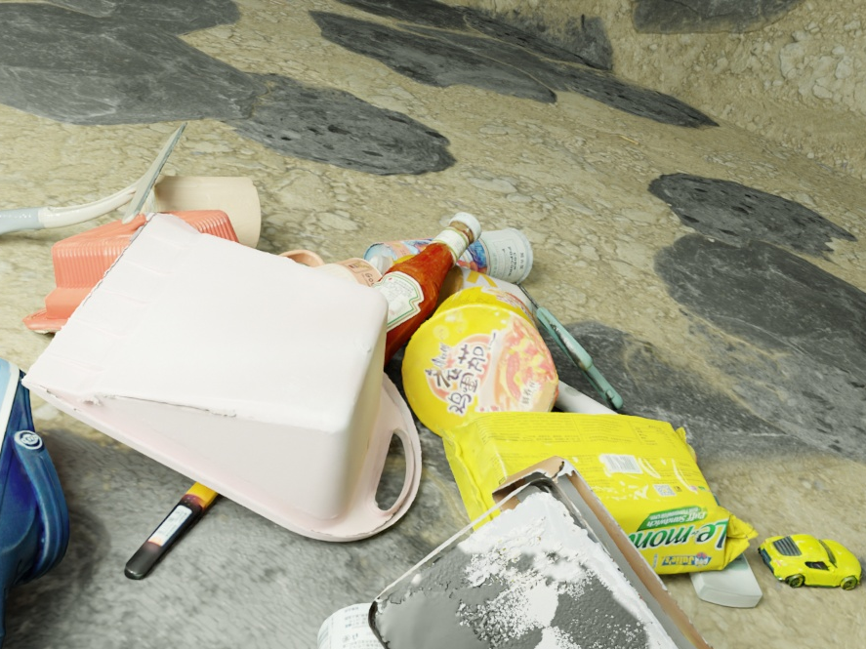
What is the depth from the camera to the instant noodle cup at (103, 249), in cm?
79.7
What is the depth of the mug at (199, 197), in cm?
94.8
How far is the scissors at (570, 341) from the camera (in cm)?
89.5
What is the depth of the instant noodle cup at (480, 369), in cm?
84.6
